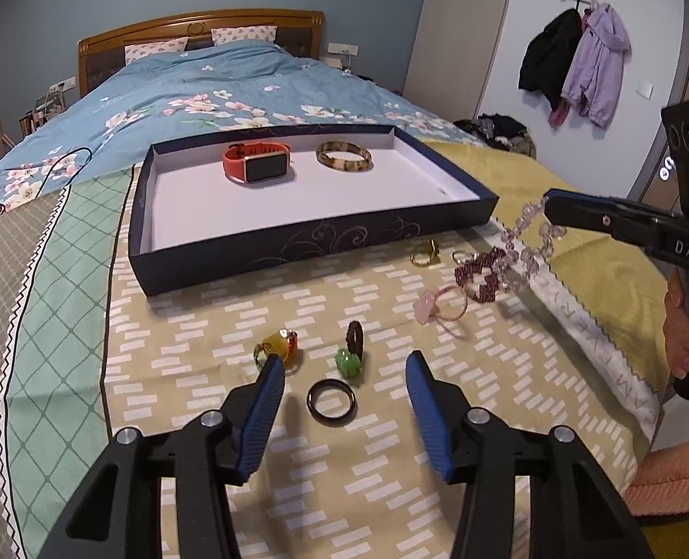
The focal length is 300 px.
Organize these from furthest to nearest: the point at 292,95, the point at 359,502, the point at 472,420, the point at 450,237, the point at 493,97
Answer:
the point at 493,97 > the point at 292,95 > the point at 450,237 > the point at 359,502 > the point at 472,420

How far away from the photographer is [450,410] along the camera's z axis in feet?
0.26

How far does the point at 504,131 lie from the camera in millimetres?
1423

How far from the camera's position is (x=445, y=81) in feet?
6.21

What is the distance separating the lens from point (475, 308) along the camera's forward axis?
0.630 feet

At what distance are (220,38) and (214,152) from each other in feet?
6.31

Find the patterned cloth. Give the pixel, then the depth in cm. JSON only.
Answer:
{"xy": [294, 457], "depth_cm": 11.2}

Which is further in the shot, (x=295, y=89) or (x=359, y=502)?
(x=295, y=89)

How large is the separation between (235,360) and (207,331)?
0.081 ft

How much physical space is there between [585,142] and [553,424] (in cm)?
172.0

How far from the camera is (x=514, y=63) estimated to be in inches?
51.71

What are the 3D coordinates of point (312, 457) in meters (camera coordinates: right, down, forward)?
(-0.014, 0.076, 0.114)

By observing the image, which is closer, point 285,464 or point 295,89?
point 285,464

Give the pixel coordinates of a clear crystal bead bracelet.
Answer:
[532,240]

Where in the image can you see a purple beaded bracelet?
(483, 272)

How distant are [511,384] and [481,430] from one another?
0.11 m

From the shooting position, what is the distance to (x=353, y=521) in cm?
9.5

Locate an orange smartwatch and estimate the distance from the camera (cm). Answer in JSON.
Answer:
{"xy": [257, 163], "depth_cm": 24.5}

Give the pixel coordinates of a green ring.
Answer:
(346, 362)

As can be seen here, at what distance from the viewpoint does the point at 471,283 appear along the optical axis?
208 mm

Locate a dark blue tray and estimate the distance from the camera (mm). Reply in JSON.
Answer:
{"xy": [294, 253], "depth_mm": 189}

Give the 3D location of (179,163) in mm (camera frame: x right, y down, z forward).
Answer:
(-172, -121, 265)

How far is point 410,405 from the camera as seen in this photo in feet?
0.45
